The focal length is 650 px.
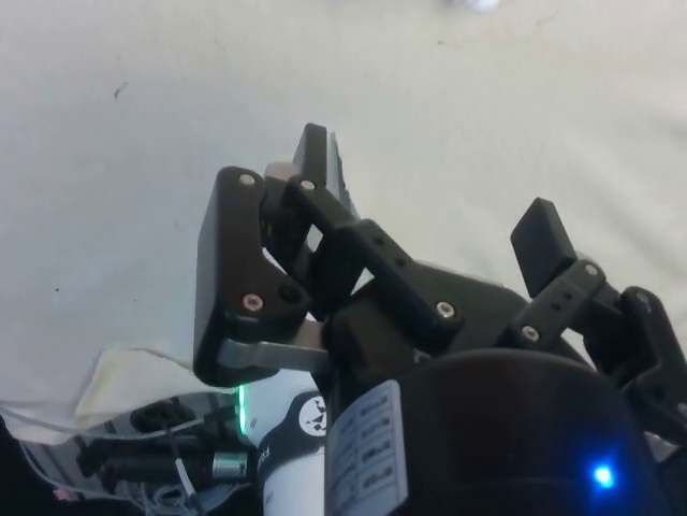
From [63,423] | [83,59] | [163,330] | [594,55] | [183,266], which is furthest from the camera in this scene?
[63,423]

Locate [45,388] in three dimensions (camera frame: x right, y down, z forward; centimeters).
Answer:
(-30.9, 12.3, 68.0)

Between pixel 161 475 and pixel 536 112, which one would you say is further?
pixel 161 475

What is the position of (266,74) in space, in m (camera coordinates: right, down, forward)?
(-0.056, -0.138, 0.464)

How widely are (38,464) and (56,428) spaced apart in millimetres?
141

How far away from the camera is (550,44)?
47.4 centimetres

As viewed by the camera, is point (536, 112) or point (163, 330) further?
point (163, 330)

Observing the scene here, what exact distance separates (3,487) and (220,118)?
62.4 cm

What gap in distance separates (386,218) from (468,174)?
3.07 inches

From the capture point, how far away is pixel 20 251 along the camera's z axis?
55.1 centimetres

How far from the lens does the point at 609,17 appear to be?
18.28 inches

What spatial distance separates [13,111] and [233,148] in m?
0.154

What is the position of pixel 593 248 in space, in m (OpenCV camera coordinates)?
(0.235, -0.020, 0.623)

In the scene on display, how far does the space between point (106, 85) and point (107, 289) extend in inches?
8.05

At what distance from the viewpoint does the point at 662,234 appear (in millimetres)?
620

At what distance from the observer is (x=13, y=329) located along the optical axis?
2.019 ft

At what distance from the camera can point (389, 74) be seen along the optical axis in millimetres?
475

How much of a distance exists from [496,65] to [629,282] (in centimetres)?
30.1

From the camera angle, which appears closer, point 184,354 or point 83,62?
point 83,62

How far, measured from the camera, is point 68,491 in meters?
0.848

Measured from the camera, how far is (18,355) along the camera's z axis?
64.1cm

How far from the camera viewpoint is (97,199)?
522 millimetres

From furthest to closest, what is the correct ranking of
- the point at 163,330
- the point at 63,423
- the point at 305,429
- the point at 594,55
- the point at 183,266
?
the point at 63,423, the point at 163,330, the point at 183,266, the point at 305,429, the point at 594,55
